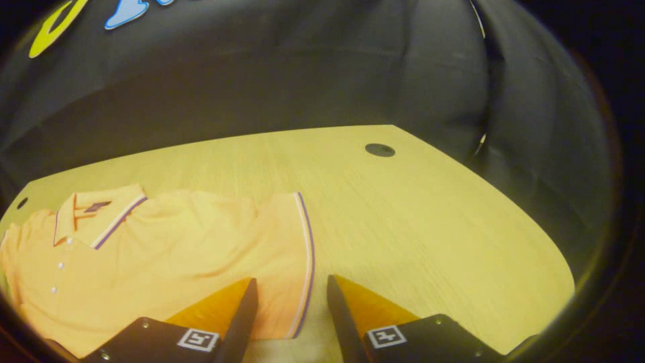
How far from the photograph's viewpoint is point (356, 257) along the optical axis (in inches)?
7.04

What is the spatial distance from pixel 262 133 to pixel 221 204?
0.880 feet

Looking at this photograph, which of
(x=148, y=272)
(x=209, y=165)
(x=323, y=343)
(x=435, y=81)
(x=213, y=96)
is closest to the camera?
(x=323, y=343)

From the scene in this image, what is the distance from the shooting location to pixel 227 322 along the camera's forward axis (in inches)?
2.88

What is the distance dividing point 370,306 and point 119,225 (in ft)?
0.887

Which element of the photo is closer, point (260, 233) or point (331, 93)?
point (260, 233)

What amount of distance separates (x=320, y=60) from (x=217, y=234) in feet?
1.377

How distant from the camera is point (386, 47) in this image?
0.402m

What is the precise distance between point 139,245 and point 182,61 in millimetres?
384

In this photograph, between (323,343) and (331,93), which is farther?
(331,93)

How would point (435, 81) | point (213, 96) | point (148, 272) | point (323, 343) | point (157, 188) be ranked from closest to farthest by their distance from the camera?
point (323, 343)
point (148, 272)
point (157, 188)
point (213, 96)
point (435, 81)

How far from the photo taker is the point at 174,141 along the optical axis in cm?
38.1

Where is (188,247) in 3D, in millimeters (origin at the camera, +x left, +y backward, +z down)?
(124, -165, 72)

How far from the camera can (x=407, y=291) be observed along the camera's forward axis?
146mm

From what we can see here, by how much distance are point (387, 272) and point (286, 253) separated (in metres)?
0.091

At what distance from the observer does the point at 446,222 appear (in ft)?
0.731

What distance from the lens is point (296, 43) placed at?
35.0 centimetres

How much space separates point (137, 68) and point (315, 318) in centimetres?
54.1

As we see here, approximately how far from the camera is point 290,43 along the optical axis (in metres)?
0.346

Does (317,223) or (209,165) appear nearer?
(317,223)

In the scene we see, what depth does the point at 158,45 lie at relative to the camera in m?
0.241

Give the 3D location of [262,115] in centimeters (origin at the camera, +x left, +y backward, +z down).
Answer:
(12.5, -42.5, -16.3)

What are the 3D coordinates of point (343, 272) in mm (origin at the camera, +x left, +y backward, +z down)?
(-20, -164, 85)
